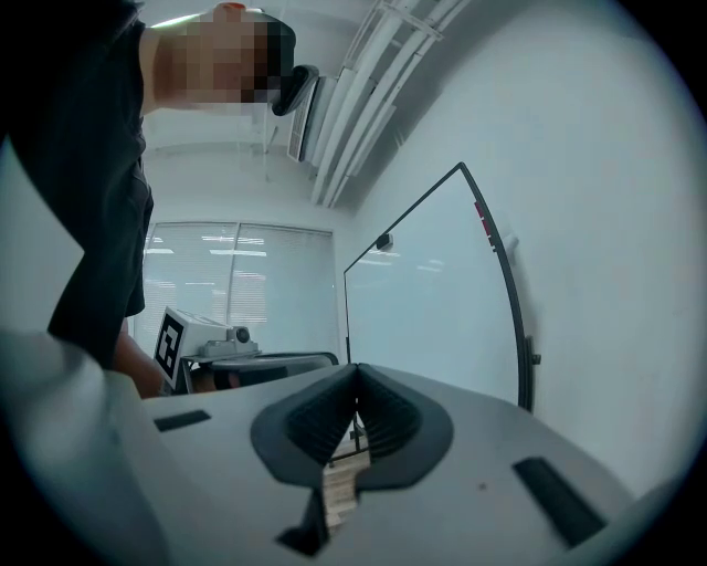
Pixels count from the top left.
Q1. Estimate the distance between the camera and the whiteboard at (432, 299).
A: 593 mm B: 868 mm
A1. A: 593 mm

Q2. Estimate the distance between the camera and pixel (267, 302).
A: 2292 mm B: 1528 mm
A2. B: 1528 mm

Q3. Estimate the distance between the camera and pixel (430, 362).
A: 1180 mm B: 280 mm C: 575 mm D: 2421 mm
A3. C: 575 mm

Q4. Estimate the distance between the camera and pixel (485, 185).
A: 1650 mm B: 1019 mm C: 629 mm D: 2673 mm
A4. C: 629 mm

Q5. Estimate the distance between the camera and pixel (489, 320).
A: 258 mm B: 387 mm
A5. B: 387 mm

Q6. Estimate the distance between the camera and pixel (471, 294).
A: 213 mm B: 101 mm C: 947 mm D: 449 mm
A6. D: 449 mm

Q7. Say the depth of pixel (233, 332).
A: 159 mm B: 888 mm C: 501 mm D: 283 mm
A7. A: 159 mm

